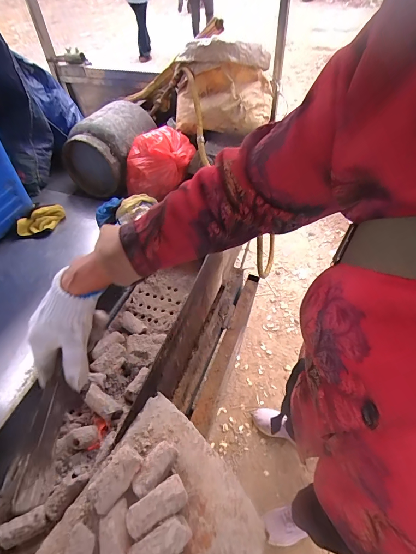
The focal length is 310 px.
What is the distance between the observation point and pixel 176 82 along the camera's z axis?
3.319ft

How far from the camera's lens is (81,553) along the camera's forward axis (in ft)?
1.30

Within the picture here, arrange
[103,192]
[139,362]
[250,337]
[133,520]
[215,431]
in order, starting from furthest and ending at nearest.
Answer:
[250,337] → [215,431] → [103,192] → [139,362] → [133,520]

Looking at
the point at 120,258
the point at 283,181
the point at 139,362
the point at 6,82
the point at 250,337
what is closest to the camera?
the point at 283,181

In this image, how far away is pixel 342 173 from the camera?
219 mm

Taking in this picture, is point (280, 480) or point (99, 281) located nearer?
point (99, 281)

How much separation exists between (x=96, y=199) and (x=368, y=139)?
0.97 m

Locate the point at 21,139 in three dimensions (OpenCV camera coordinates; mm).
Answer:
(-549, -403, 915)

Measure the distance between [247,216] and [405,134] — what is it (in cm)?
18.6

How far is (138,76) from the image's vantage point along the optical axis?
1201 mm

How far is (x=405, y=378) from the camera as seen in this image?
19.6 centimetres

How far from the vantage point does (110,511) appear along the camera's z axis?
0.43 m

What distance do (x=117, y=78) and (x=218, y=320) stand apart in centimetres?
105.5

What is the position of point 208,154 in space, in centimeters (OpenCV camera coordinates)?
(0.2, -36.3, 92.3)

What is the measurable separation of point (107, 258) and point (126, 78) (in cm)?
117.6

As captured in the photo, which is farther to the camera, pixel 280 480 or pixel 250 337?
pixel 250 337

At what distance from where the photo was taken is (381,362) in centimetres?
21.3

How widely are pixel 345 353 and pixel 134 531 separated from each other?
1.275 feet

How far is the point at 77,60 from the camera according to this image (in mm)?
1232

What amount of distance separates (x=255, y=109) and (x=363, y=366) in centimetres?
92.1

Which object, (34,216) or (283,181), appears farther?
(34,216)

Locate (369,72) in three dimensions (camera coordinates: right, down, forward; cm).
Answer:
(9.4, -12.0, 18.2)

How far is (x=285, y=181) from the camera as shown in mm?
282
